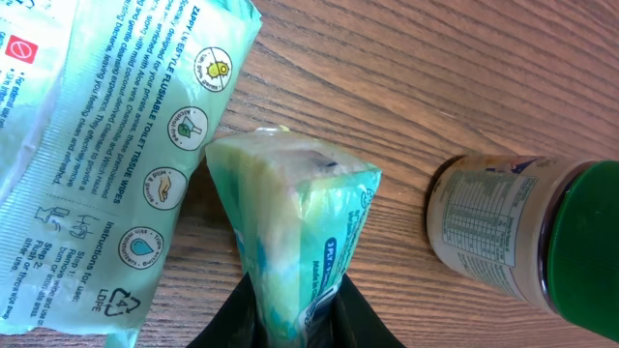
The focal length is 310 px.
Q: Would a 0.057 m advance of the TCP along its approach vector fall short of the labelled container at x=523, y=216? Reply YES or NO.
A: NO
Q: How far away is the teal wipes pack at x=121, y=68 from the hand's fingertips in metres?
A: 0.081
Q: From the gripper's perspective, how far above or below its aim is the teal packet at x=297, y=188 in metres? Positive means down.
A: -0.042
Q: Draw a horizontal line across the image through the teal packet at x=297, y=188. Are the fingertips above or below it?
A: below
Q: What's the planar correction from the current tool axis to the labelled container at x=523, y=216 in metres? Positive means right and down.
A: (0.085, -0.005)
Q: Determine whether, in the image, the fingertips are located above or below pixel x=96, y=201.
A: below
